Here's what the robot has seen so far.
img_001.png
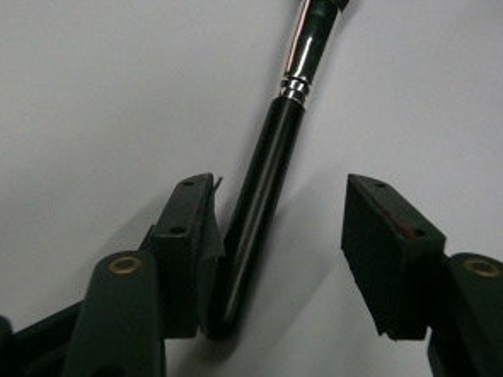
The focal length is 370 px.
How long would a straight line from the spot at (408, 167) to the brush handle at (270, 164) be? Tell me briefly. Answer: About 6.2cm apart.
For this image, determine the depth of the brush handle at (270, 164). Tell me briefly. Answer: It's about 10.0cm away.
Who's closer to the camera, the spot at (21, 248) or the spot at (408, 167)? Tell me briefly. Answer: The spot at (21, 248), it seems.
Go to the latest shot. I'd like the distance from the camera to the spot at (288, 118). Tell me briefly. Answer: 10.5cm from the camera.
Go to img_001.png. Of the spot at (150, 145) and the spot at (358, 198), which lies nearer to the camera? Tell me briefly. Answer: The spot at (358, 198) sits closer.
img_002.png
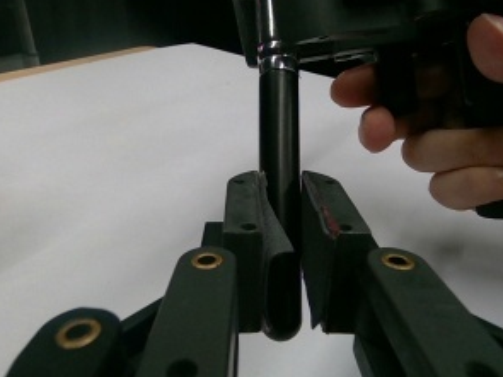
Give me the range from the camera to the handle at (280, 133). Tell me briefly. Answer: About 9.5cm from the camera.
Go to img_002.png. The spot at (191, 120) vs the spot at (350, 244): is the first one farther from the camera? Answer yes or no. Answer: Yes.
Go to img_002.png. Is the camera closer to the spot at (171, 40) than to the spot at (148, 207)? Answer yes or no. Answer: No.
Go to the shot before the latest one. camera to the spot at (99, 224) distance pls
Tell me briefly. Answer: Its depth is about 10.6cm.
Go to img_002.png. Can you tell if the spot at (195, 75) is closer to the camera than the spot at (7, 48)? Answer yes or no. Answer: Yes.
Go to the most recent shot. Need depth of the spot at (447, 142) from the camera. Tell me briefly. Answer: 16.0cm from the camera.
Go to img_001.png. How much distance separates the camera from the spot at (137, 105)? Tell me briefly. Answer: Close to 12.2cm.
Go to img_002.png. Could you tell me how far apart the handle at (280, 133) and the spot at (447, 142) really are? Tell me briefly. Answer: I'd say 10.1cm.
